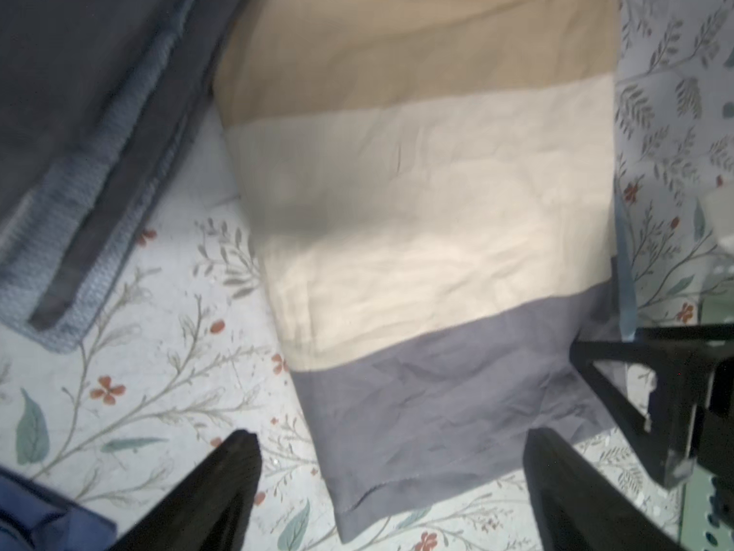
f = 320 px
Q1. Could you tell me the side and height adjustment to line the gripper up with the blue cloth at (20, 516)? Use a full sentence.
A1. Along its own axes, the gripper should go toward the blue cloth at (20, 516) by 175 millimeters to the left and 83 millimeters down.

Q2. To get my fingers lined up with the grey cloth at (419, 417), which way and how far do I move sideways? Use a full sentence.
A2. The lateral shift required before the jaws line up with the grey cloth at (419, 417) is 19 millimeters to the right.

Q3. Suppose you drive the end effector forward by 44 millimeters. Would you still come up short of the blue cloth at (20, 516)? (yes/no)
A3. no

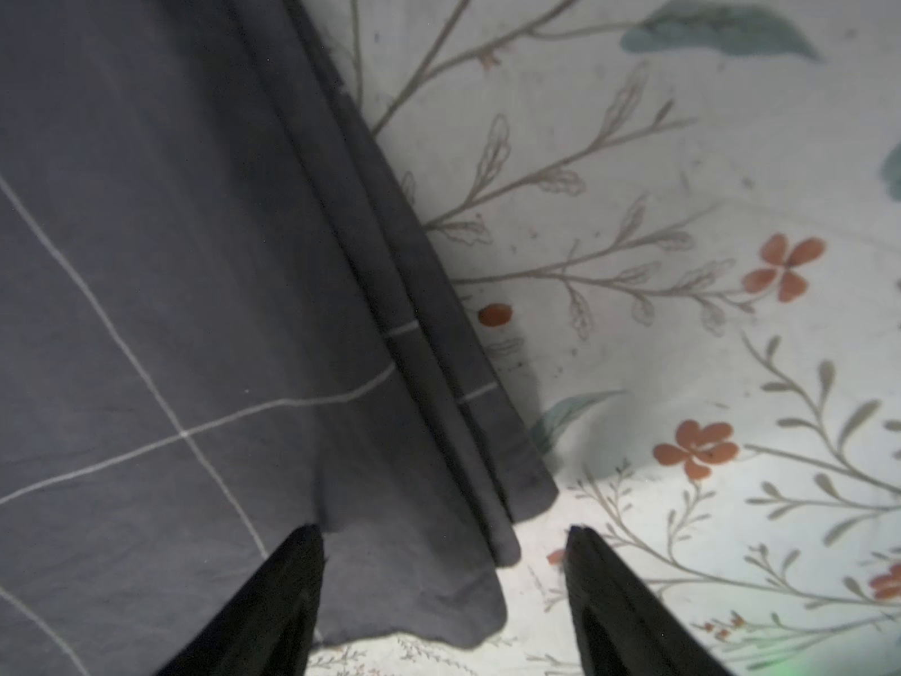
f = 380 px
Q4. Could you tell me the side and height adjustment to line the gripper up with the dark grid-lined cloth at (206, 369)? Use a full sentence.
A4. Along its own axes, the gripper should go toward the dark grid-lined cloth by 58 millimeters to the left and 41 millimeters up.

